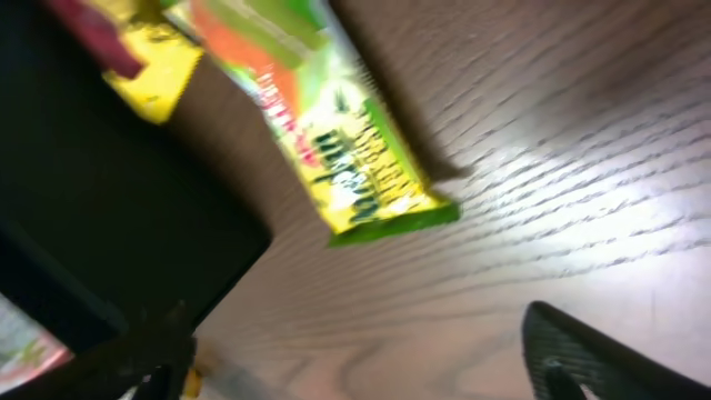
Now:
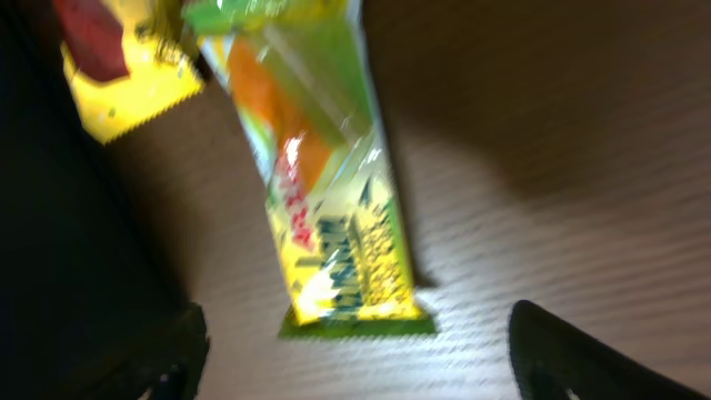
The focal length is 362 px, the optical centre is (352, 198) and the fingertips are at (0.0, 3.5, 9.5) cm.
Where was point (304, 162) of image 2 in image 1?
[283, 90]
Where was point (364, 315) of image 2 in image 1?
[384, 214]
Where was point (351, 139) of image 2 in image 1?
[307, 56]
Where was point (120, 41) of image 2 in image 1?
[120, 37]
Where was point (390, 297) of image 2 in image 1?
[401, 194]
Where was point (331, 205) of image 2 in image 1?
[318, 122]
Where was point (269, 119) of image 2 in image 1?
[243, 62]
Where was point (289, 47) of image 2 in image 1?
out of view
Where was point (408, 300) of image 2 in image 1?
[419, 193]
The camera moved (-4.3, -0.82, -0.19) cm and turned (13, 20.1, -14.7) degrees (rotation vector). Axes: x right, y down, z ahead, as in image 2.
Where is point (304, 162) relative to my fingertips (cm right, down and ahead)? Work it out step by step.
Same point in image 1: (283, 90)
Lens distortion: small
Without the rotation = (283, 90) rotated by (-13, -20.1, 14.7) degrees = (167, 135)
Disparity in x = 167 − 304 = -137 px
Pixels from centre = 167 − 352 = -185 px
Depth = (focal length × move right − pixels from centre × move ahead) ÷ disparity = (362 × (-4.3) − (-185) × (-0.19)) ÷ (-137) = (-1556.6 − 35.15) ÷ (-137) = -1591.75 ÷ (-137) = 11.6 cm
Right of the camera = (x − centre x) × depth ÷ focal length = (304 − 352) × 11.6 ÷ 362 = -1.5 cm
Down from the camera = (y − centre y) × depth ÷ focal length = (162 − 198) × 11.6 ÷ 362 = -1.2 cm
Offset = (right, down, depth) − fingertips = (-1.5, -1.2, 11.6) − (0.0, 3.5, 9.5) = (-1.5, -4.7, 2.1) cm
Between the fingers? no
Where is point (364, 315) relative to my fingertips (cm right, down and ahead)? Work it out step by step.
Same point in image 1: (384, 214)
Lens distortion: small
Without the rotation = (384, 214) rotated by (-13, -20.1, 14.7) degrees = (237, 292)
Disparity in x = 237 − 364 = -127 px
Pixels from centre = 237 − 352 = -115 px
Depth = (focal length × move right − pixels from centre × move ahead) ÷ disparity = (362 × (-4.3) − (-115) × (-0.19)) ÷ (-127) = (-1556.6 − 21.85) ÷ (-127) = -1578.45 ÷ (-127) = 12.4 cm
Right of the camera = (x − centre x) × depth ÷ focal length = (364 − 352) × 12.4 ÷ 362 = 0.4 cm
Down from the camera = (y − centre y) × depth ÷ focal length = (315 − 198) × 12.4 ÷ 362 = 4.0 cm
Offset = (right, down, depth) − fingertips = (0.4, 4.0, 12.4) − (0.0, 3.5, 9.5) = (0.4, 0.5, 2.9) cm
Between the fingers? no
